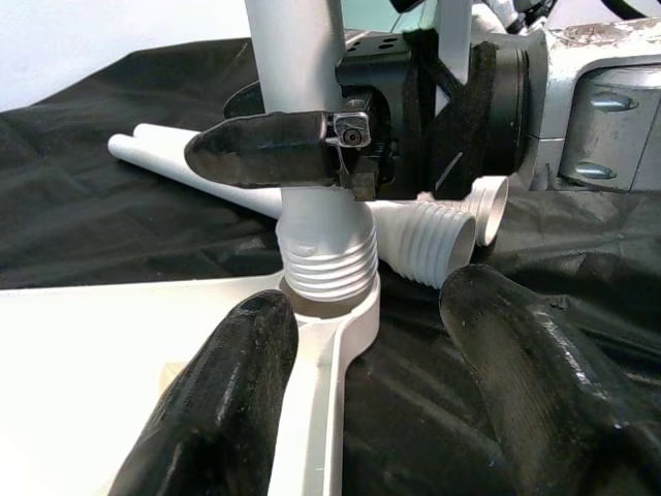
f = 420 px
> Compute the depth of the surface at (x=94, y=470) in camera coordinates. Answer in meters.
0.169 m.
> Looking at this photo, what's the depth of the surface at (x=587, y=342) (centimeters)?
6.5 cm.
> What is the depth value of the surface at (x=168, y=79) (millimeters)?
492 mm.
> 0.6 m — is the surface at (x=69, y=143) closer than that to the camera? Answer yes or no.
Yes.
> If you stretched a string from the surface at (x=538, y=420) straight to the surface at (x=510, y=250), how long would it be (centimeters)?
21.1 cm.
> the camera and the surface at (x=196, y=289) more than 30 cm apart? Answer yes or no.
No.
